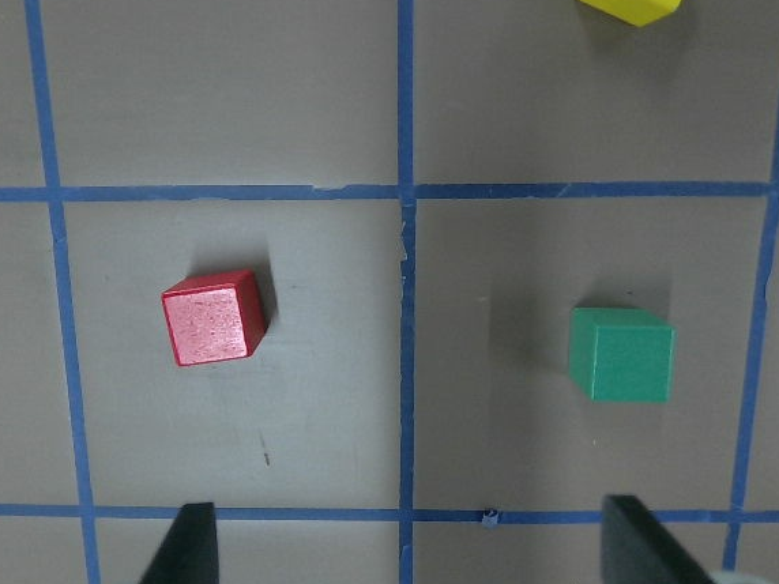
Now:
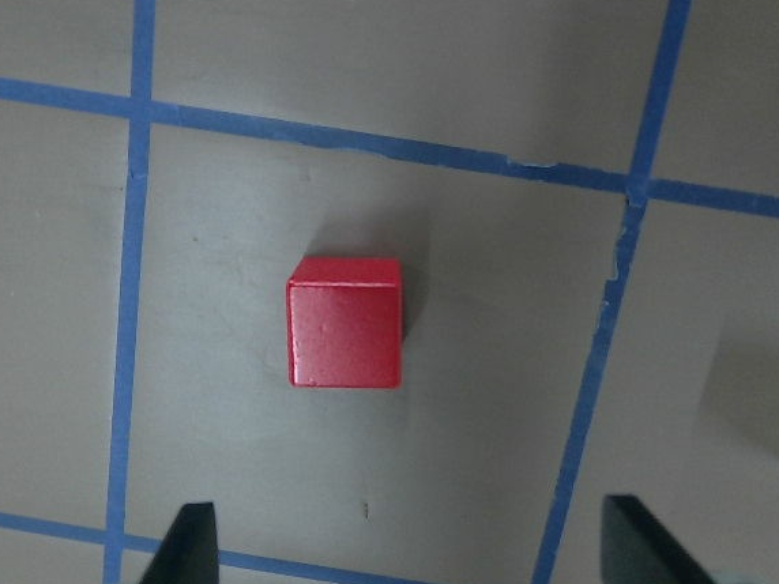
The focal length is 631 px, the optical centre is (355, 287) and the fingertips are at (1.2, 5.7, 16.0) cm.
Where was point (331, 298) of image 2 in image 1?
[193, 300]
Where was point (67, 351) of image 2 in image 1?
[29, 374]
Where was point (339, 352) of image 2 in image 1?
[206, 337]
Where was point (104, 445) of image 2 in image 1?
[67, 440]
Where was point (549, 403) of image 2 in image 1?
[380, 356]
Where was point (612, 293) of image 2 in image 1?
[406, 269]
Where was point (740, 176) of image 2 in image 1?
[475, 173]
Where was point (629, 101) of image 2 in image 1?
[387, 135]
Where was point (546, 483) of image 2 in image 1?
[393, 418]
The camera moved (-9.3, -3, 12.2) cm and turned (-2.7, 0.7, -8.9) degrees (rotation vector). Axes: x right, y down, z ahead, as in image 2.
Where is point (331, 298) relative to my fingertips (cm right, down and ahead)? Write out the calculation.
Match in image 1: (193, 300)
Lens distortion: small
Without the rotation = (193, 300) rotated by (2.7, -0.7, 8.9) degrees = (187, 244)
Parallax in x = 187 - 331 = -144 px
Pixels from centre = 187 - 355 = -168 px
Depth = (focal length * move right - pixels from centre * move ahead) / parallax = (631 * (-9.3) - (-168) * 12.2) / (-144) = (-5868.3 - (-2049.6)) / (-144) = -3818.7 / (-144) = 26.5 cm
Right of the camera = (x - centre x) * depth / focal length = (331 - 355) * 26.5 / 631 = -1.0 cm
Down from the camera = (y - centre y) * depth / focal length = (298 - 287) * 26.5 / 631 = 0.5 cm
From the fingertips = (right, down, depth) - fingertips = (-1.0, 0.5, 26.5) - (1.2, 5.7, 16.0) = (-2.2, -5.2, 10.5) cm
Would the fingertips close on that exact spot? no
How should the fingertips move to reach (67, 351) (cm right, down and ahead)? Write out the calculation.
Match in image 1: (29, 374)
Lens distortion: small
Without the rotation = (29, 374) rotated by (2.7, -0.7, 8.9) degrees = (13, 292)
Parallax in y = 292 - 351 = -59 px
Pixels from centre = 292 - 287 = 5 px
Depth = (focal length * move down - pixels from centre * move ahead) / parallax = (631 * (-3) - 5 * 12.2) / (-59) = (-1893 - 61) / (-59) = -1954 / (-59) = 33.1 cm
Right of the camera = (x - centre x) * depth / focal length = (67 - 355) * 33.1 / 631 = -15.1 cm
Down from the camera = (y - centre y) * depth / focal length = (351 - 287) * 33.1 / 631 = 3.4 cm
From the fingertips = (right, down, depth) - fingertips = (-15.1, 3.4, 33.1) - (1.2, 5.7, 16.0) = (-16.3, -2.3, 17.1) cm
Would the fingertips close on that exact spot? no
